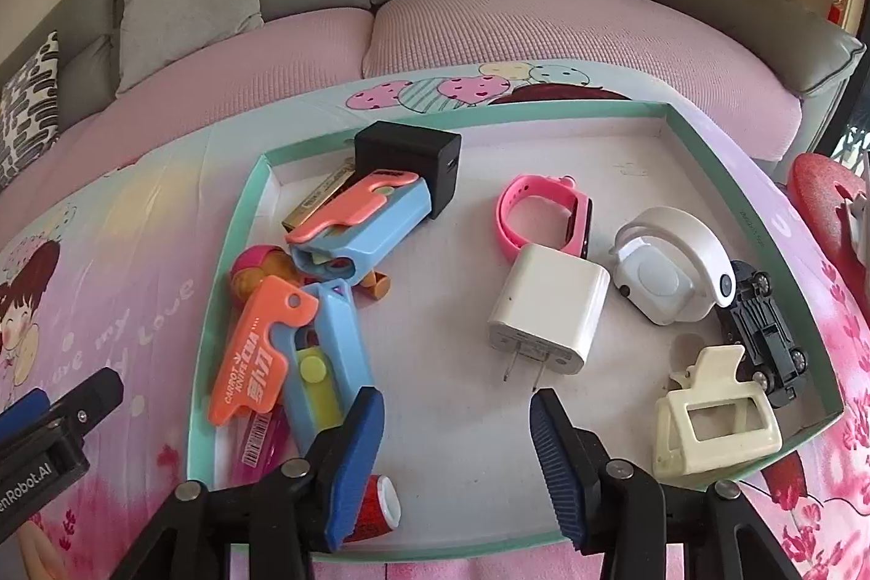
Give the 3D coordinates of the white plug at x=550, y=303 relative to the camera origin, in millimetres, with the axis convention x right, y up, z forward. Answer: (37, -2, 143)
